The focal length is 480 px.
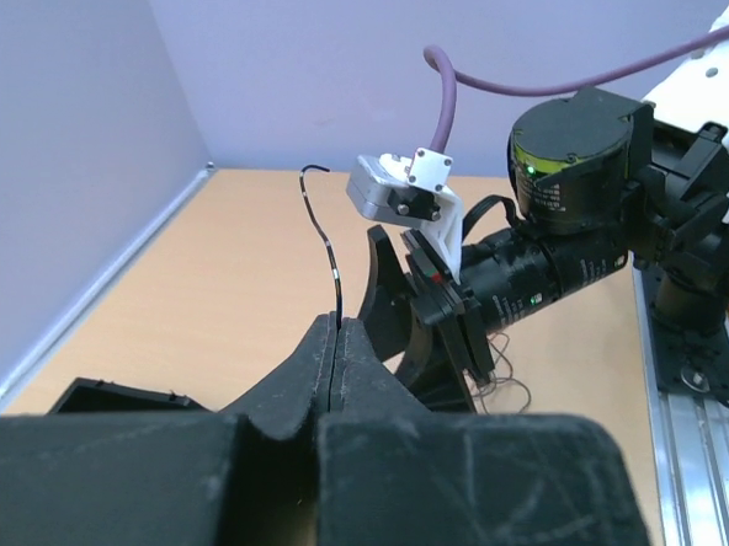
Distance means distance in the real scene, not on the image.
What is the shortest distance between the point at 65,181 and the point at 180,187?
240 millimetres

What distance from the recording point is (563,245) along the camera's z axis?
0.900ft

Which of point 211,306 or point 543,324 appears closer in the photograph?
point 543,324

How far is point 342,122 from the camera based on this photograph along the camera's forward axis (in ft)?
2.687

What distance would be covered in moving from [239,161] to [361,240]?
1.251 ft

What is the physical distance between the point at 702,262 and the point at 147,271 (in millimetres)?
698

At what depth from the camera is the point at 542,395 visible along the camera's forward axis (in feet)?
1.580

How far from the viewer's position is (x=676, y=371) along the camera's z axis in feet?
1.535

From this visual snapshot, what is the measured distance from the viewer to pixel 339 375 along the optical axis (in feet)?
0.314

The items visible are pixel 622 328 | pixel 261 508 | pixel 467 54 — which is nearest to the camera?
pixel 261 508

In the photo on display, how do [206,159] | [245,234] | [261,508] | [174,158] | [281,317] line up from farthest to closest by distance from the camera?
[206,159] → [174,158] → [245,234] → [281,317] → [261,508]

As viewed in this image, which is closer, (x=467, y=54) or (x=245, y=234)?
(x=467, y=54)

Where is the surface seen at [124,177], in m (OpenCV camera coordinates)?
(-0.384, -0.153, 0.763)

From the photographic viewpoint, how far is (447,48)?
2.255ft

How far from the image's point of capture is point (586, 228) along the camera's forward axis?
262mm

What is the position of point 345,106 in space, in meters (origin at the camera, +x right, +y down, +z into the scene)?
(-0.032, -0.276, 0.796)

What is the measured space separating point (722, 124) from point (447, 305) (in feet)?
0.646

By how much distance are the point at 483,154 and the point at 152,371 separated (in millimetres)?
583

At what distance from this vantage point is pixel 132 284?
0.711 meters

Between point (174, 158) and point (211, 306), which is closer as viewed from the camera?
point (211, 306)

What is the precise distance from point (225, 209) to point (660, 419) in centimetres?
67.9

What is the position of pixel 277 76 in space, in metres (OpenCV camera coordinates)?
(-0.144, -0.325, 0.794)

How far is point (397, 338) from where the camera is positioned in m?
0.347
